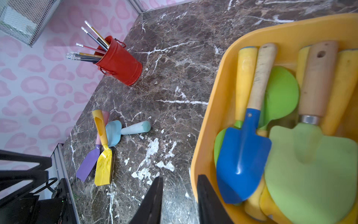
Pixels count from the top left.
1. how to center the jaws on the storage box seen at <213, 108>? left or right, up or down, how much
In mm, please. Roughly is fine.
52 mm right and 10 mm up
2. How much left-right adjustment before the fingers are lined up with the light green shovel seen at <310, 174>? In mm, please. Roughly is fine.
143 mm right
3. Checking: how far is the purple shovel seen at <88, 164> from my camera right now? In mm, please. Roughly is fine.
380 mm
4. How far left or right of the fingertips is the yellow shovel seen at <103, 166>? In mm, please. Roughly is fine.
217 mm left
